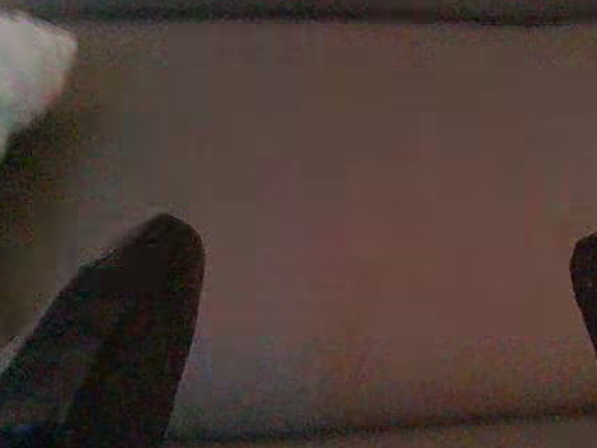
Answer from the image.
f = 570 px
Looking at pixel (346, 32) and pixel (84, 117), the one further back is pixel (346, 32).
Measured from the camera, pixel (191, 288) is 3.8 in away.
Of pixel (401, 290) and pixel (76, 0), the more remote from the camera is pixel (76, 0).
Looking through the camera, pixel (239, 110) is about 13.5 in away.
